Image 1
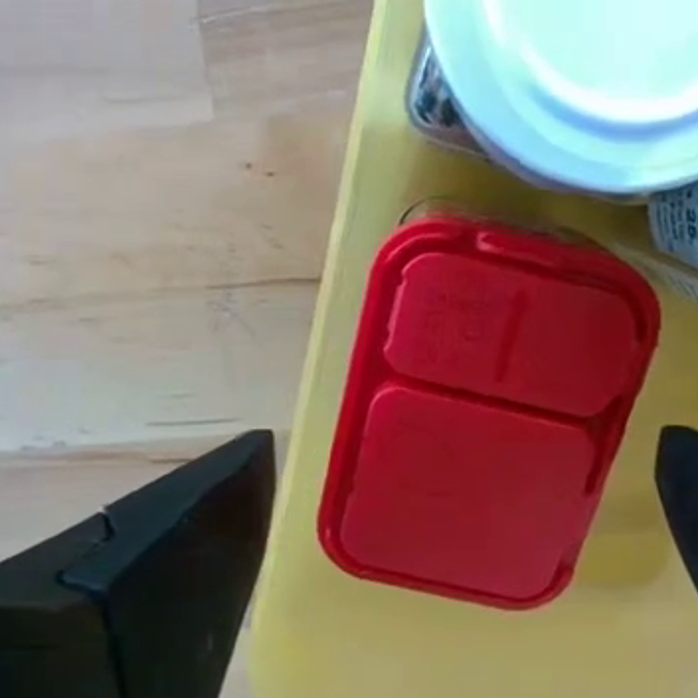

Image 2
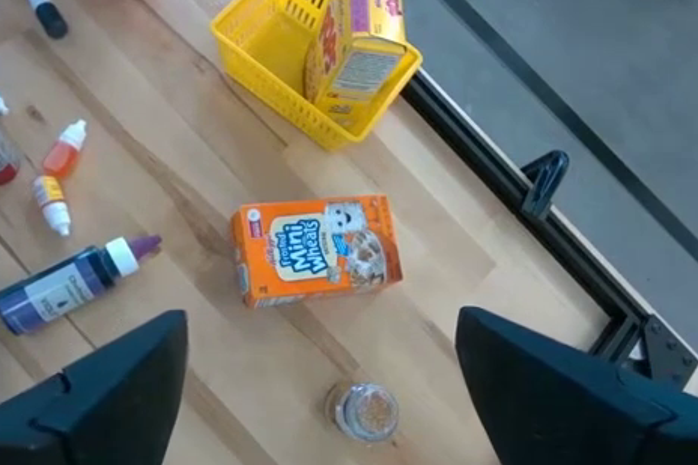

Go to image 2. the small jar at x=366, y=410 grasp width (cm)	3.9
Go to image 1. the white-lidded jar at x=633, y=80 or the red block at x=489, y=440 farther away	red block
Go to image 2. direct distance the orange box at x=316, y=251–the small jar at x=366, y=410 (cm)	11.9
